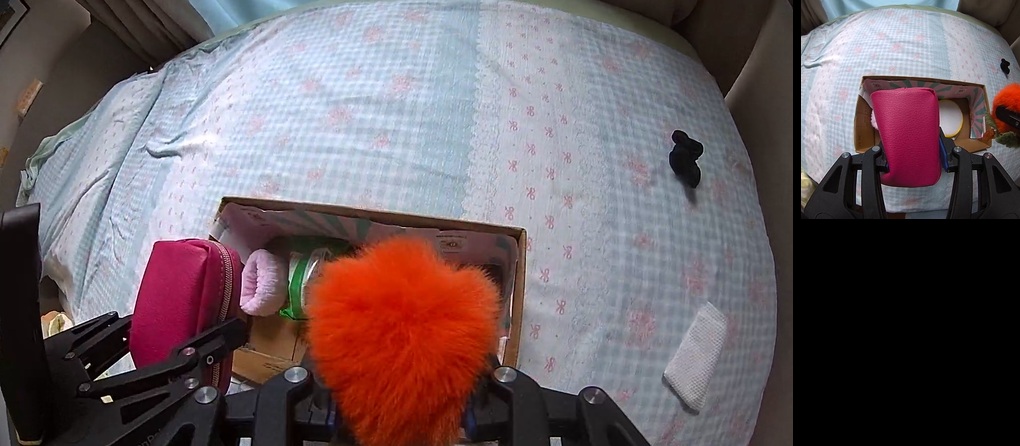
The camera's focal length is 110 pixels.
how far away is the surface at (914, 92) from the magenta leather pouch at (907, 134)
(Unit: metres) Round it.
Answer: 0.04 m
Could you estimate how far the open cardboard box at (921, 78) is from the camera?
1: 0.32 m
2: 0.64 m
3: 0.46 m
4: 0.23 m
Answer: 4
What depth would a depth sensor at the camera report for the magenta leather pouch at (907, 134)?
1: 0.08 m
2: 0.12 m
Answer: 1
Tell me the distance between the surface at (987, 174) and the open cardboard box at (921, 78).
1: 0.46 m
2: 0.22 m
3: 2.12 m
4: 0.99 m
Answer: 2
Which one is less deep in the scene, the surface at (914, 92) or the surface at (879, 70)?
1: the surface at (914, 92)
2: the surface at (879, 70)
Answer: 1
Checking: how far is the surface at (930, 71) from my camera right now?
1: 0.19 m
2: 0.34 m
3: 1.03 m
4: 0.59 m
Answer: 2
